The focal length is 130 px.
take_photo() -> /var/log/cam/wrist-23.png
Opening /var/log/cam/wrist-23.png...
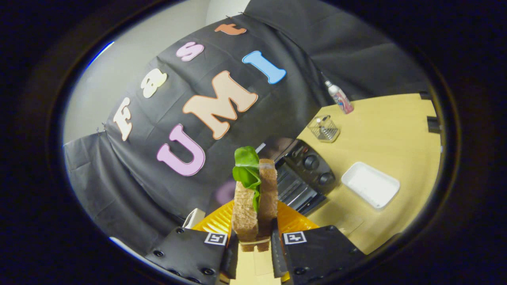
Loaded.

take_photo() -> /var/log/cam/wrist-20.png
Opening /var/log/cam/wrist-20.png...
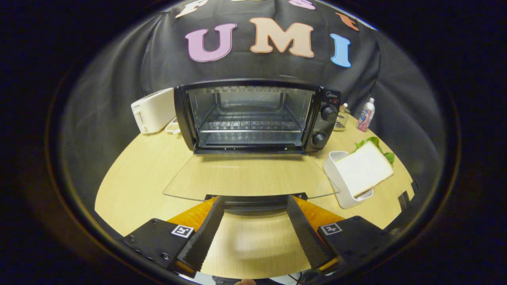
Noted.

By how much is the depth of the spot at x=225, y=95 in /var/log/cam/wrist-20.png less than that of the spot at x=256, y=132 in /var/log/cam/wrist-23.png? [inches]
14.4
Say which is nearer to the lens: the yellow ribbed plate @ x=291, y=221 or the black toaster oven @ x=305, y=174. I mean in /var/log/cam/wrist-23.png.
yellow ribbed plate
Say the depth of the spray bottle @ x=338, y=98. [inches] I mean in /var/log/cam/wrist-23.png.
17.9
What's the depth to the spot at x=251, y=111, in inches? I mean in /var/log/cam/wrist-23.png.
29.1
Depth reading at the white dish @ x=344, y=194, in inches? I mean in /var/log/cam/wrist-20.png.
7.6
